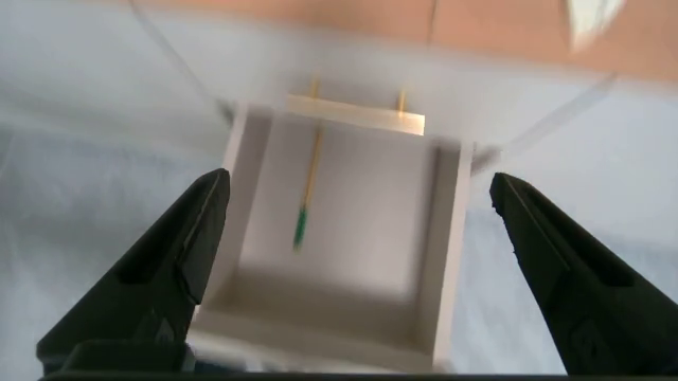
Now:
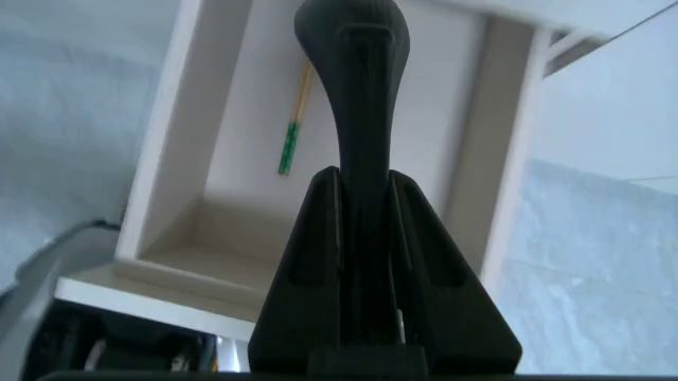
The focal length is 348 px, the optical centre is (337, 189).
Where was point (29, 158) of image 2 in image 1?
[90, 237]
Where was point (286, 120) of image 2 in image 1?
[298, 205]
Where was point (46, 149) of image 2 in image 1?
[104, 229]
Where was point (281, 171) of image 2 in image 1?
[295, 248]
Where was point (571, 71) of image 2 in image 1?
[494, 166]
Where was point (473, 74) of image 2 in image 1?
[434, 164]
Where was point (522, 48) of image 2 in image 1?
[456, 154]
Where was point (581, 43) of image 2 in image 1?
[488, 151]
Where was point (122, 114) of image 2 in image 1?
[165, 198]
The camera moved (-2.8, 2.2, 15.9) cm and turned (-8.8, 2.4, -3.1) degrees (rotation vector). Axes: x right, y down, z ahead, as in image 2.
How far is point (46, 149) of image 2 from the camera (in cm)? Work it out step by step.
In image 1: (104, 229)
Lens distortion: small
Corrected for the turn = (104, 229) rotated by (8.8, -2.4, 3.1) degrees = (83, 162)
Parallax in x = 83 - 46 = 37 px
Pixels from centre = 83 - 337 = -254 px
Depth = (focal length * move right - pixels from centre * move ahead) / parallax = (348 * (-2.8) - (-254) * 15.9) / 37 = (-974.4 - (-4038.6)) / 37 = 3064.2 / 37 = 82.8 cm
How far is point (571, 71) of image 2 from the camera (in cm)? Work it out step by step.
In image 1: (494, 166)
Lens distortion: small
Corrected for the turn = (494, 166) rotated by (8.8, -2.4, 3.1) degrees = (482, 121)
Parallax in x = 482 - 571 = -89 px
Pixels from centre = 482 - 337 = 145 px
Depth = (focal length * move right - pixels from centre * move ahead) / parallax = (348 * (-2.8) - 145 * 15.9) / (-89) = (-974.4 - 2305.5) / (-89) = -3279.9 / (-89) = 36.9 cm
